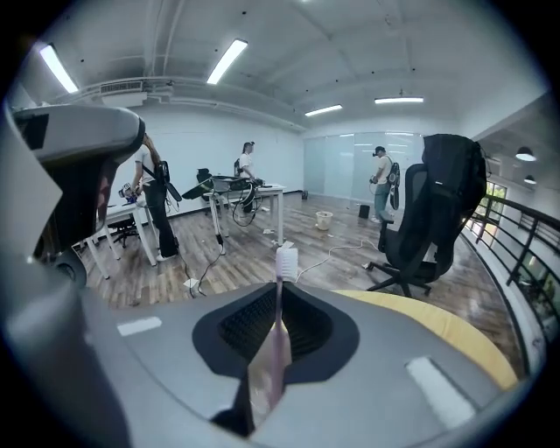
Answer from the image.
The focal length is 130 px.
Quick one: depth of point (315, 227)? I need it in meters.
Point (315, 227) sits about 2.153 meters away.
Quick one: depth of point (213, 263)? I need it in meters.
Point (213, 263) sits about 1.288 meters away.
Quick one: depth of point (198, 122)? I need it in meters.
Point (198, 122) sits about 2.541 meters away.
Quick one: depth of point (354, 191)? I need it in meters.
Point (354, 191) sits about 4.024 meters away.
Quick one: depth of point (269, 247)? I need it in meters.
Point (269, 247) sits about 1.610 meters away.
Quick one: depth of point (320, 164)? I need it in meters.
Point (320, 164) sits about 4.681 meters away.
